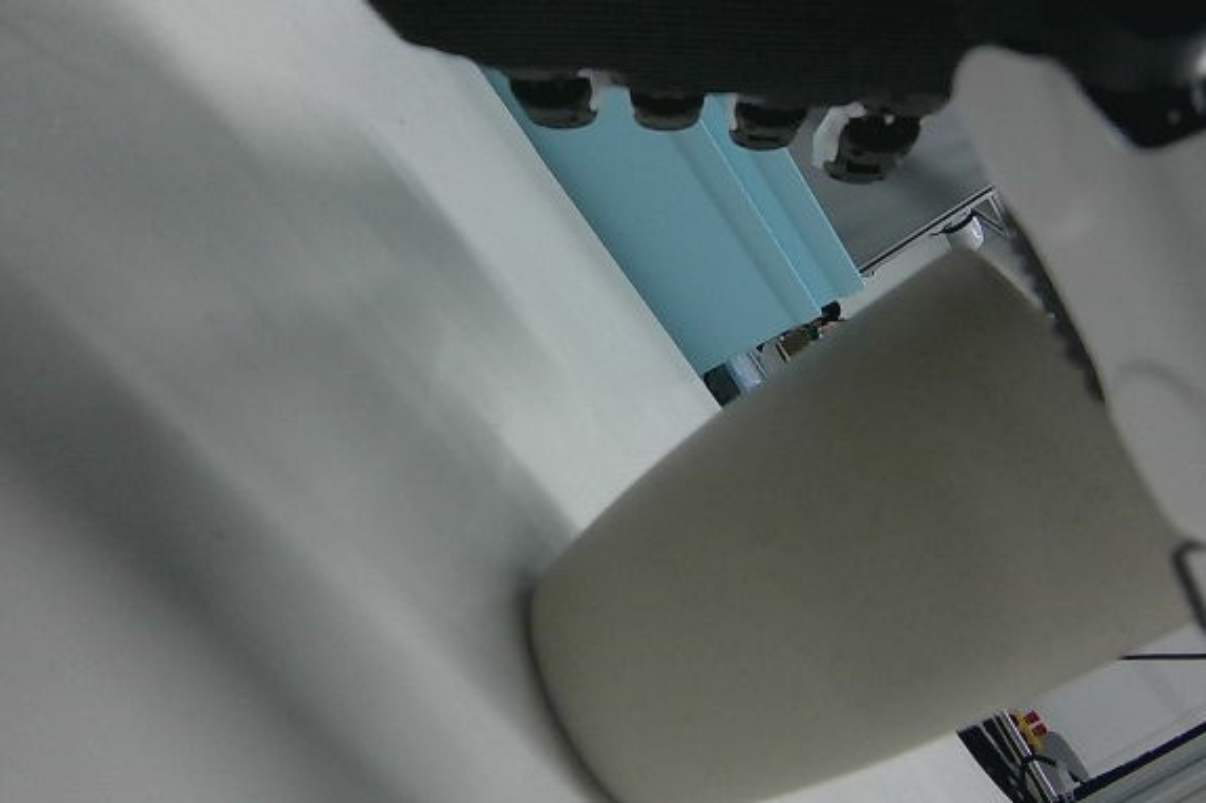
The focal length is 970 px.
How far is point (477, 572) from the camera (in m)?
0.179
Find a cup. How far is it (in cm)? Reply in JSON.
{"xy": [858, 568], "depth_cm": 14.9}
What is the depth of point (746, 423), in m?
0.170
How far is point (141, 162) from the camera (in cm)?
15.6
